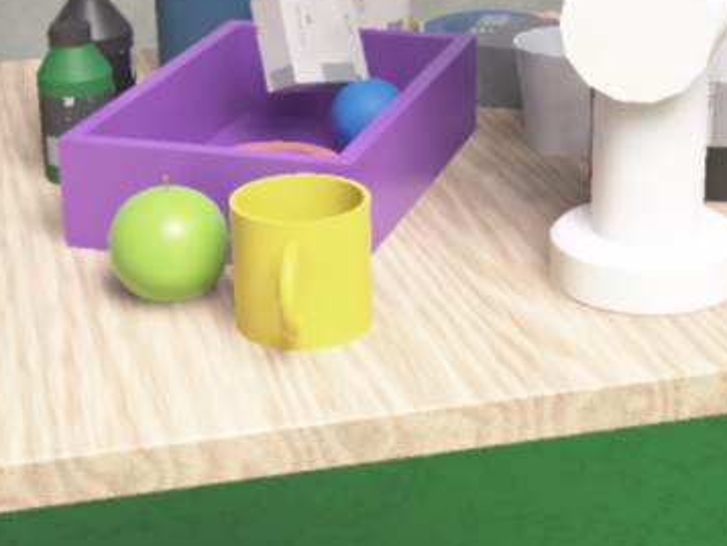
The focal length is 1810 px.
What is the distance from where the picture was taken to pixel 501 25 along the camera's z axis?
1.474m

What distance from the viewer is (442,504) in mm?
2727

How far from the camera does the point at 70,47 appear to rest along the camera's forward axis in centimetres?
126.4

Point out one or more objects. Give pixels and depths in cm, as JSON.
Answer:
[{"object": "mug", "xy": [302, 261], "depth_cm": 101.1}, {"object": "box", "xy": [308, 39], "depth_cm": 129.5}]

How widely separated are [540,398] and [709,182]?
1.027 ft

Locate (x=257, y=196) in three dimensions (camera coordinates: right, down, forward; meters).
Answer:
(-0.063, -0.045, 1.068)

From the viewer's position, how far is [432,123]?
1267 mm

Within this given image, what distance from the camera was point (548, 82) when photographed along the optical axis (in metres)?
1.300

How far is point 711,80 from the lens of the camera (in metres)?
1.203

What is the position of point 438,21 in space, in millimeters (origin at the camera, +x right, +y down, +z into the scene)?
(66, -222, 1591)

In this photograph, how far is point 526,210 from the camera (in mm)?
1228

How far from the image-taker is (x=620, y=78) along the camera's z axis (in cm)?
102.1

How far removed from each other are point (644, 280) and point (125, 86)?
0.471 m
